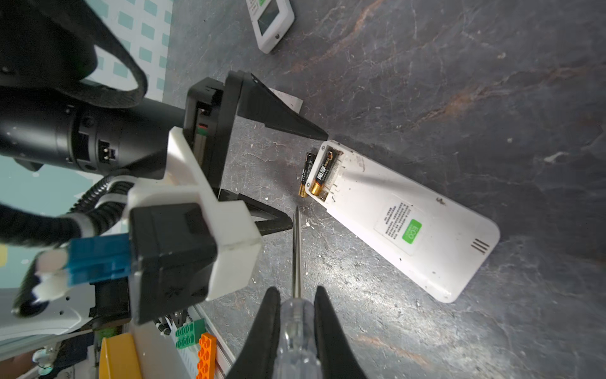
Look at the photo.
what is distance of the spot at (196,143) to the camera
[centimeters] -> ~13.5 centimeters
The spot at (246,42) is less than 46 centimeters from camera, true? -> yep
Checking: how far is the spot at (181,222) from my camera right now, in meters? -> ~0.081 meters
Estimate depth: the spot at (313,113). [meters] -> ~0.226 meters
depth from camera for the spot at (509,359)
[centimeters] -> ~12.2 centimeters
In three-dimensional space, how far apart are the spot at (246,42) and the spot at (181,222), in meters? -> ~0.316 meters
